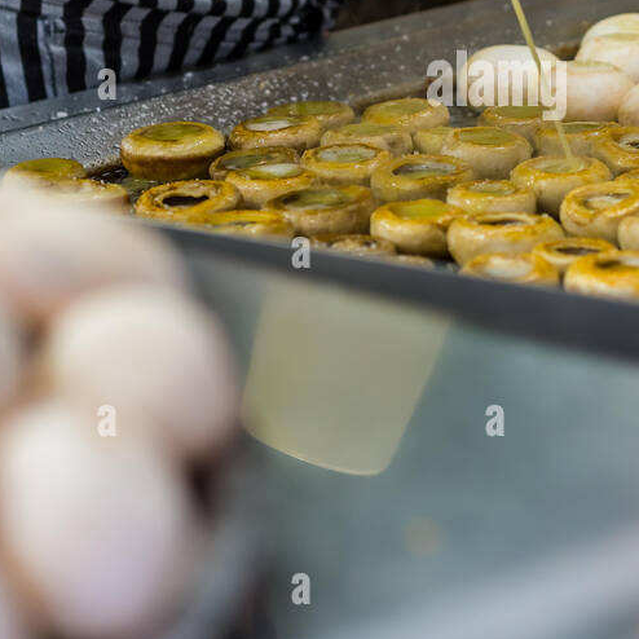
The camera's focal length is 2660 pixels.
The actual distance between the raw white mushroom at 91,524 and the spot at pixel 360,380 is close to 10.8 cm.
The camera sees the spot at pixel 360,380 at a depth of 69.8 cm.
The camera depth at the raw white mushroom at 91,524 is 60.9 cm.
From the lens, the spot at pixel 529,492 is about 65.0 cm away.
The depth of the spot at pixel 516,443 is 66.7 cm.
From the look of it, the spot at pixel 45,277 is 64.3 cm from the camera.
